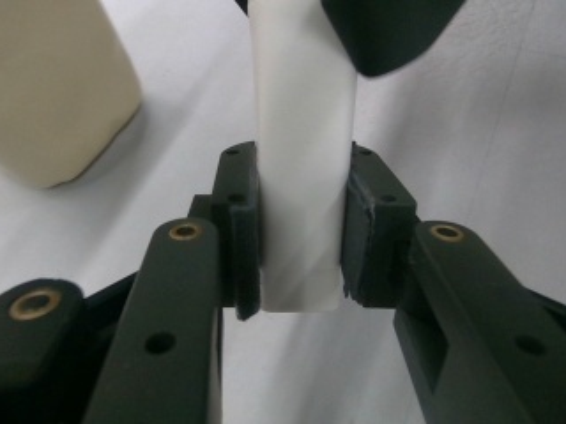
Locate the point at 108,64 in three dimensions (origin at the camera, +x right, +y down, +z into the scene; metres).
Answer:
(-0.082, -0.069, 0.176)

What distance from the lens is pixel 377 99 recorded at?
199 millimetres

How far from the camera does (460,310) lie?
0.187 ft

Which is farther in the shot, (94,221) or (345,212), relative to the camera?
(94,221)

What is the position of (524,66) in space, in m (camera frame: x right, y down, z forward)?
(0.125, -0.075, 0.202)

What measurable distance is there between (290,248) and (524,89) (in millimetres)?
169

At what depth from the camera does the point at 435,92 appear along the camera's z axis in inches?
7.80

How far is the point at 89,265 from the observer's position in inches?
6.72

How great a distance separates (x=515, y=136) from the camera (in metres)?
0.18

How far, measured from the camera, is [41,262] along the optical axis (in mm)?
174

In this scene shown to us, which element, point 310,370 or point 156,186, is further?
point 156,186

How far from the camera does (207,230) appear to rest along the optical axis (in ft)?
0.26

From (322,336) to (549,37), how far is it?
0.20m

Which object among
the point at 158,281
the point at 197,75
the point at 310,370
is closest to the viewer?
the point at 158,281

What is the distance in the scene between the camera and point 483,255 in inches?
2.85

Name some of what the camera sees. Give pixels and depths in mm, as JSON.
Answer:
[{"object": "white tube", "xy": [301, 177], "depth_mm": 87}]

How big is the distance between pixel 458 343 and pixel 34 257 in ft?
0.61

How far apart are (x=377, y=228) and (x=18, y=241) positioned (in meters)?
0.18
